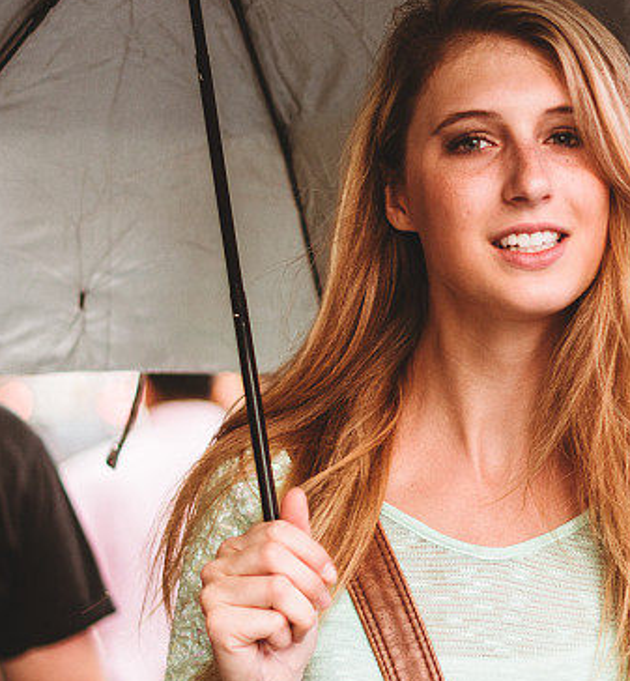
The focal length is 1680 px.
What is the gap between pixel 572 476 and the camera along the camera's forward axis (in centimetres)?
223

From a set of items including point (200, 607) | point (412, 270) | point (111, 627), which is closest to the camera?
point (200, 607)

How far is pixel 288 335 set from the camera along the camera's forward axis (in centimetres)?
268

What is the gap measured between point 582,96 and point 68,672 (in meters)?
1.55

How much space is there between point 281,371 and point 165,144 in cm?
38

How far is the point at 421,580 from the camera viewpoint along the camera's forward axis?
6.82 feet

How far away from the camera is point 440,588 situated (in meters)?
2.07

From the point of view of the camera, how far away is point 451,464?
2.23 m

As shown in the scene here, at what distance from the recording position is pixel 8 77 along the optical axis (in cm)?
245

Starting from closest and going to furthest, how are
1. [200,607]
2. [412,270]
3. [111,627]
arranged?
[200,607]
[412,270]
[111,627]

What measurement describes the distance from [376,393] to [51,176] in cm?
61

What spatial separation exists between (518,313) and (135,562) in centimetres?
239

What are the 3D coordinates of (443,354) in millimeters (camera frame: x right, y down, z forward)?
(176, 19, 2286)

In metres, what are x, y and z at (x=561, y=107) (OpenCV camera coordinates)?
(0.32, -0.30, 2.15)

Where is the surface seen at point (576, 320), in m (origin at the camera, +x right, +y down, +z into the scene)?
(0.35, -0.03, 2.27)

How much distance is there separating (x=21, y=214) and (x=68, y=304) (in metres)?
0.15

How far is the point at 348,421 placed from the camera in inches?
88.4

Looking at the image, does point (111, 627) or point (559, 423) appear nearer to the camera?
point (559, 423)

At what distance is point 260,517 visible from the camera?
6.98 ft

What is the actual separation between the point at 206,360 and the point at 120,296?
0.55 feet

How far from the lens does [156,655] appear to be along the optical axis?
429cm

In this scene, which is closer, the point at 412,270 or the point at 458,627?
the point at 458,627
